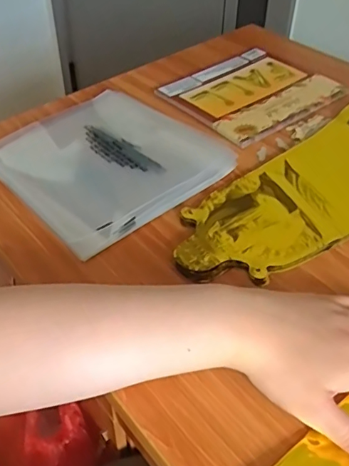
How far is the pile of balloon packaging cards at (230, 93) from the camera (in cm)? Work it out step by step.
Edges: (157, 89), (344, 93)
Physical size ≈ 24.2 cm
Apparent size = √((344 − 157)² + (93 − 89)²) = 187 px
Focal length ≈ 490 px
Distance from the camera = focal length × physical size / apparent size = 490 × 24.2 / 187 = 63.4 cm
